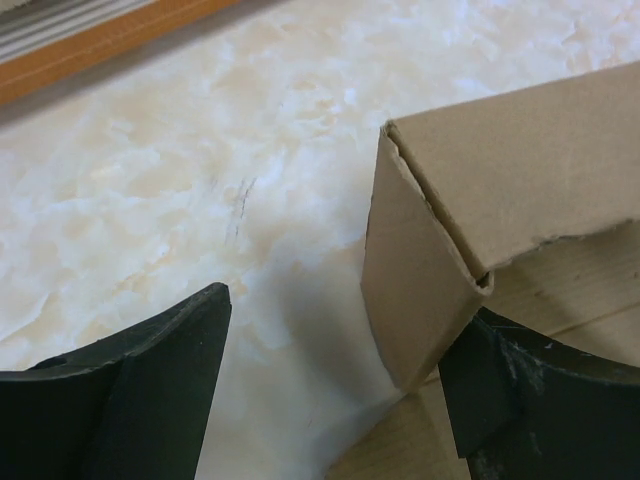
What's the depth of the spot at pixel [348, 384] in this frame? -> roughly 0.160 m
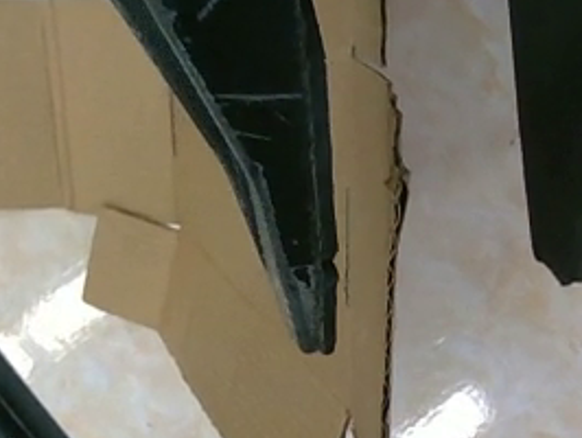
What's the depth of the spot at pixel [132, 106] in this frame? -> roughly 0.383 m
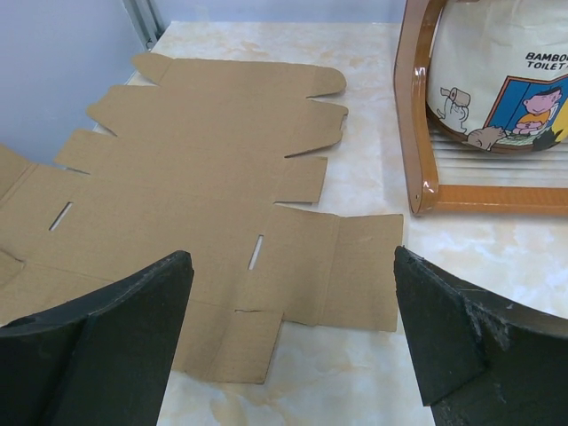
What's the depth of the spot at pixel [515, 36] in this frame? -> roughly 0.199 m
